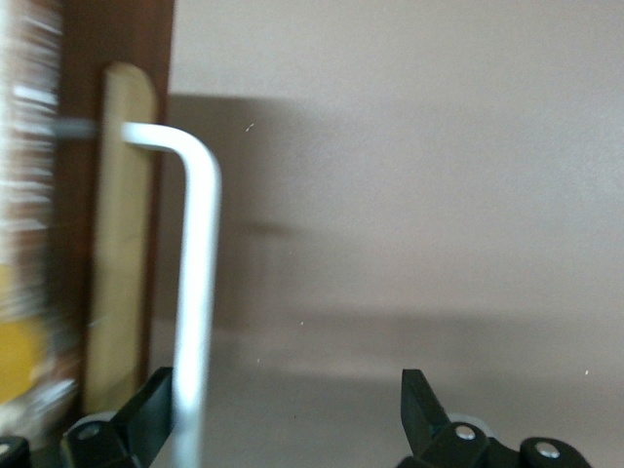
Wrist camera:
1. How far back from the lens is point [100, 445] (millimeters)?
101
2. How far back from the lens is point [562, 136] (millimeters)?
266
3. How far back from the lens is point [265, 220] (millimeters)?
279
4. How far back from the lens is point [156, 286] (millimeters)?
285
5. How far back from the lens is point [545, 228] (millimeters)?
268
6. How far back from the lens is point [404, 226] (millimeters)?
273
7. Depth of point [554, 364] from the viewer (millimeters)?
270
